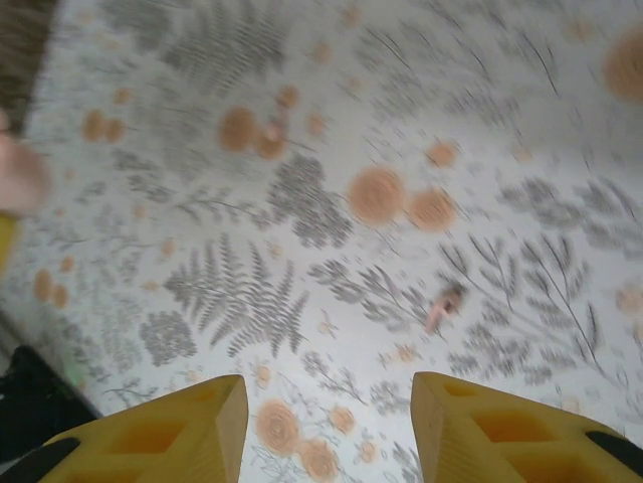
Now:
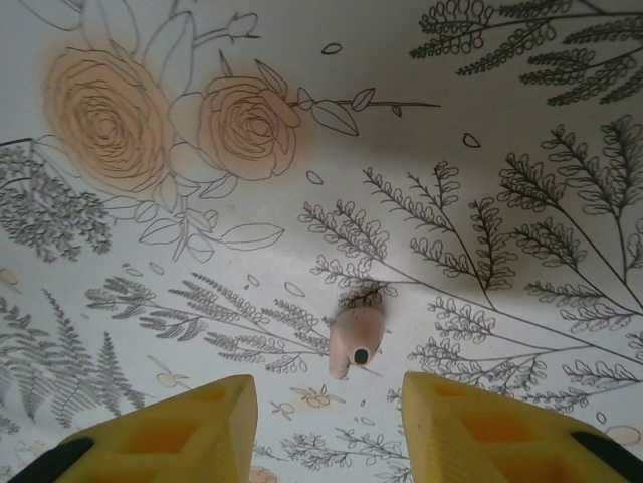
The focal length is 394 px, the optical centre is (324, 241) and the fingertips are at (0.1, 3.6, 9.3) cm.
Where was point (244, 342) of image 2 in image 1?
[382, 309]
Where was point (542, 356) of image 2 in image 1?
[530, 342]
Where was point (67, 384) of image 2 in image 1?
[257, 322]
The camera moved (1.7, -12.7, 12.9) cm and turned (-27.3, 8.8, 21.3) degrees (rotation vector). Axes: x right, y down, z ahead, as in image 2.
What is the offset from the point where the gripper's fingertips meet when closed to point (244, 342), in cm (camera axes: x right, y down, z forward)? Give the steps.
Same point in image 1: (382, 309)
Lens distortion: small
With the camera's turn undone = (382, 309) rotated by (27.3, -8.8, -21.3) degrees = (308, 106)
Shift in y = 106 − 342 = -236 px
Pixels from centre = 106 − 241 = -135 px
Depth = (focal length × move down − pixels from centre × move ahead) / shift = (394 × (-12.7) − (-135) × 12.9) / (-236) = (-5003.8 − (-1741.5)) / (-236) = -3262.3 / (-236) = 13.8 cm
Right of the camera = (x − centre x) × depth / focal length = (244 − 324) × 13.8 / 394 = -2.8 cm
Down from the camera = (y − centre y) × depth / focal length = (342 − 241) × 13.8 / 394 = 3.5 cm
From the fingertips = (right, down, depth) − fingertips = (-2.8, 3.5, 13.8) − (0.1, 3.6, 9.3) = (-2.9, -0.1, 4.5) cm
Would closing now pinch that exact spot? no
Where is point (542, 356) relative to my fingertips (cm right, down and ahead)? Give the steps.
Same point in image 1: (530, 342)
Lens distortion: small
With the camera's turn undone = (530, 342) rotated by (27.3, -8.8, -21.3) degrees = (451, 85)
Shift in y = 85 − 356 = -271 px
Pixels from centre = 85 − 241 = -156 px
Depth = (focal length × move down − pixels from centre × move ahead) / shift = (394 × (-12.7) − (-156) × 12.9) / (-271) = (-5003.8 − (-2012.4)) / (-271) = -2991.4 / (-271) = 11.0 cm
Right of the camera = (x − centre x) × depth / focal length = (542 − 324) × 11.0 / 394 = 6.1 cm
Down from the camera = (y − centre y) × depth / focal length = (356 − 241) × 11.0 / 394 = 3.2 cm
From the fingertips = (right, down, depth) − fingertips = (6.1, 3.2, 11.0) − (0.1, 3.6, 9.3) = (6.0, -0.4, 1.7) cm
Would closing now pinch that exact spot? no
